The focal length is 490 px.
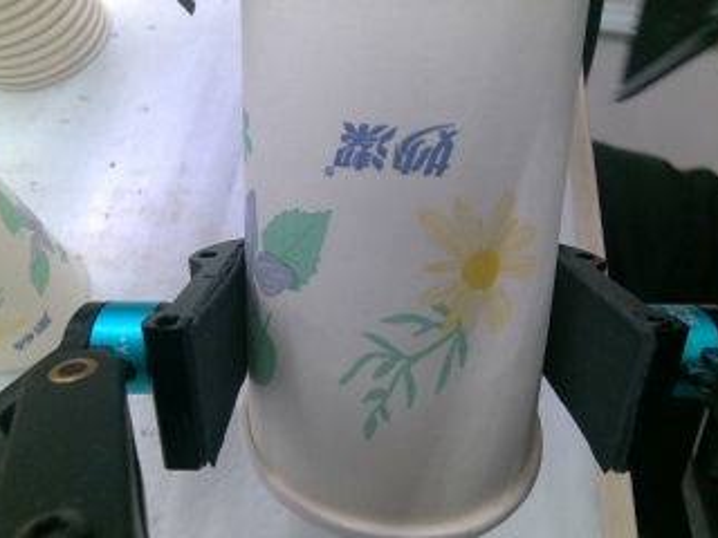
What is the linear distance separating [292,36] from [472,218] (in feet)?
0.112

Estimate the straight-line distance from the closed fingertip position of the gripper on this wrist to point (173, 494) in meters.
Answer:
0.107

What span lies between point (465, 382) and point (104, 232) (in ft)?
0.586

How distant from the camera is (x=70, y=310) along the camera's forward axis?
177 mm

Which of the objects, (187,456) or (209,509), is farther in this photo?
(209,509)

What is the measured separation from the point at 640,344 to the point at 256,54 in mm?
68

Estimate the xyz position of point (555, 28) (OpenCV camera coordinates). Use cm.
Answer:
(2.5, -3.1, 6.3)

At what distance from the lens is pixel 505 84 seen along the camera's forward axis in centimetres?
6.2

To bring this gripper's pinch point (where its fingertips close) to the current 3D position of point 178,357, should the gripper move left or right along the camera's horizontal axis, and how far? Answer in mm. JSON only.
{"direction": "left", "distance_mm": 33}

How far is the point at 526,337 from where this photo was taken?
7.9 cm

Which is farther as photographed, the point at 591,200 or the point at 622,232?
the point at 622,232

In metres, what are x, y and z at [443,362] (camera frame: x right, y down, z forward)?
(0.013, 0.014, 0.075)

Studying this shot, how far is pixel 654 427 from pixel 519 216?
37mm

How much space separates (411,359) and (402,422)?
1.1cm

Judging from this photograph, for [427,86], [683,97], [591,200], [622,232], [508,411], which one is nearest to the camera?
[427,86]

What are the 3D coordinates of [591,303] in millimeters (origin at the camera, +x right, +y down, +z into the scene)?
(38, 6, 81)

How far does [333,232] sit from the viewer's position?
0.069 metres

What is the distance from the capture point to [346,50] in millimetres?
61

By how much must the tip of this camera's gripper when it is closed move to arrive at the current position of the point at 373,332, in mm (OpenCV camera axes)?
(-5, 2, -41)

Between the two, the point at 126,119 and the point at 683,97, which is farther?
the point at 683,97

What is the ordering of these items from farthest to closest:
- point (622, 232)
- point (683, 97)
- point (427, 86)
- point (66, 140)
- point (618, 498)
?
point (683, 97) → point (622, 232) → point (66, 140) → point (618, 498) → point (427, 86)

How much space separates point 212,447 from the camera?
7.8 centimetres

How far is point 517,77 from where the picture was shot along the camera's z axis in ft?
0.205

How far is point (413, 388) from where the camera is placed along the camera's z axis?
0.075 meters

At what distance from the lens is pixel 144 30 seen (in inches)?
9.75

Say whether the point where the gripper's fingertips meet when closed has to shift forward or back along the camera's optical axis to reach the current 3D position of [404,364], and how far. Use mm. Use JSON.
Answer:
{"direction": "back", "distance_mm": 40}

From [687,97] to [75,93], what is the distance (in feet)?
3.798
